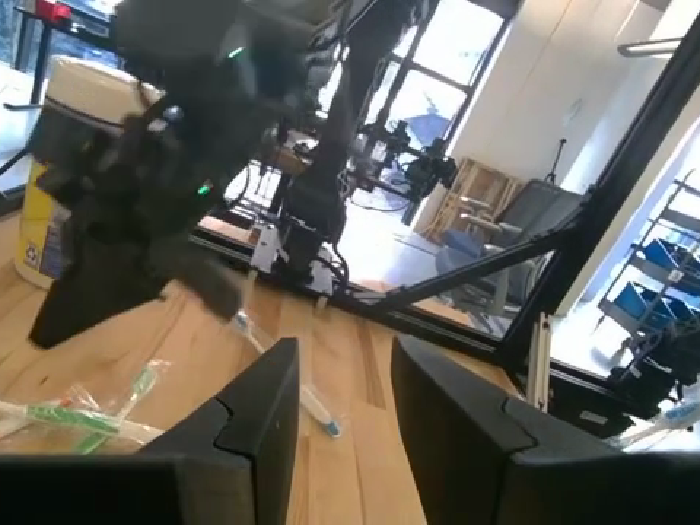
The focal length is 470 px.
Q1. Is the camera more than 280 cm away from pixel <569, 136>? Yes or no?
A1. Yes

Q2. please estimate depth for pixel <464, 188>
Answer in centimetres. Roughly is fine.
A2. 473 cm

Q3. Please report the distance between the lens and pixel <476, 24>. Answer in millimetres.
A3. 4373 mm

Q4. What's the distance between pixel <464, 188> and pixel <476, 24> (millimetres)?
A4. 1478 mm

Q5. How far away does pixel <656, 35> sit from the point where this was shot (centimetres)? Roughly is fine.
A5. 412 cm

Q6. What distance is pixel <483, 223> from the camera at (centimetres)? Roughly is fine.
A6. 315 cm

